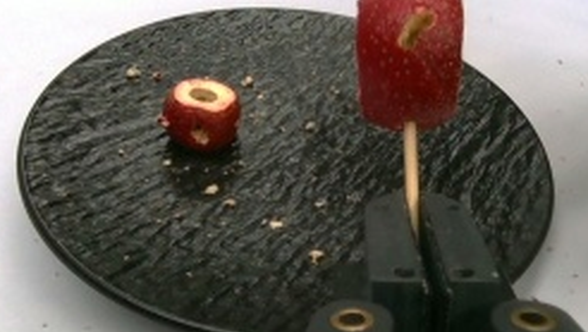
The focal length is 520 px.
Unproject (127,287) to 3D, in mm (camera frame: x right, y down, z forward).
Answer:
(-47, 35, 153)

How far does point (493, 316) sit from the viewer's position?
0.220 feet

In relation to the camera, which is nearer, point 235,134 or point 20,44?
point 235,134

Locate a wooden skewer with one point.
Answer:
(407, 168)

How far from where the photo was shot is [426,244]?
0.087 metres

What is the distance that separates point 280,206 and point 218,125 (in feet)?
0.136

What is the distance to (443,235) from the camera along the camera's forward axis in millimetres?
86

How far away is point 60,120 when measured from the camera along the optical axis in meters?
0.212

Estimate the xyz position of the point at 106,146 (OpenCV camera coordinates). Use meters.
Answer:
(-0.071, -0.007, 0.210)

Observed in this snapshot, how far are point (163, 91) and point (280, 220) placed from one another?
92 mm

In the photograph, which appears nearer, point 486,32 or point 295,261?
point 295,261

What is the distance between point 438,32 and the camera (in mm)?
92

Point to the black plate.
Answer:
(149, 244)

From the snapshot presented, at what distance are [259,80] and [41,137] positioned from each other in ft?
0.333

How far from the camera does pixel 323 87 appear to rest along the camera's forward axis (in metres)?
0.264

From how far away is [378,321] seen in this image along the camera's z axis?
6.9 cm

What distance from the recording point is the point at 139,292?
0.152 metres

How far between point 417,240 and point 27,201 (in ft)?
0.449

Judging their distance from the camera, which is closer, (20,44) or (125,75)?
(125,75)
